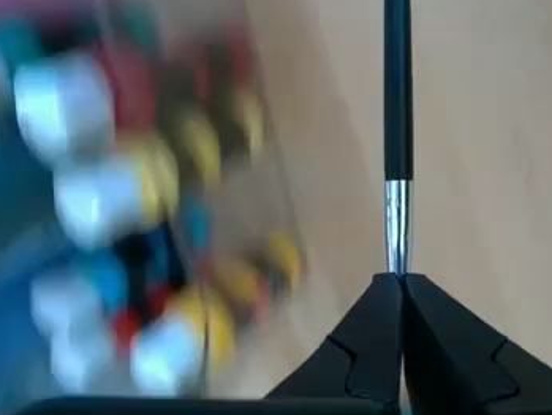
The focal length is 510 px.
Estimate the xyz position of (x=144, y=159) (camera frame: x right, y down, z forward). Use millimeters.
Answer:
(-51, -19, 213)

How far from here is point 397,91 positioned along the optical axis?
0.351 feet

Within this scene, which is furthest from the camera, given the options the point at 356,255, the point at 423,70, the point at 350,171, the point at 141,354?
the point at 356,255

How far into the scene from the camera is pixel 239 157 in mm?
261

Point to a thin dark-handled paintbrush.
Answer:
[396,60]

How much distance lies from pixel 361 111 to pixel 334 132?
0.019m

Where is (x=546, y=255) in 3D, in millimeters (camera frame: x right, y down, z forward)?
(118, 21, 209)

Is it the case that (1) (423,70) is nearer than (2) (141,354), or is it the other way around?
(1) (423,70)

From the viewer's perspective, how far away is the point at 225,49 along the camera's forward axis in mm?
251

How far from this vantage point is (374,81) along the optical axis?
223 millimetres

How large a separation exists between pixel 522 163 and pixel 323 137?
0.313 feet

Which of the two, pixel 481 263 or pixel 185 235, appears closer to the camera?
pixel 481 263

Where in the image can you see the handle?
(396, 13)

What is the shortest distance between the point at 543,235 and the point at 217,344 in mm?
155

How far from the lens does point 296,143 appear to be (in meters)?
0.263

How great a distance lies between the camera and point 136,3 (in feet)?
0.934

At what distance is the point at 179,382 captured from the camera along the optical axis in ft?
0.771

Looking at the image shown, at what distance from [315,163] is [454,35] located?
0.312ft

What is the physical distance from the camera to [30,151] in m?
0.237
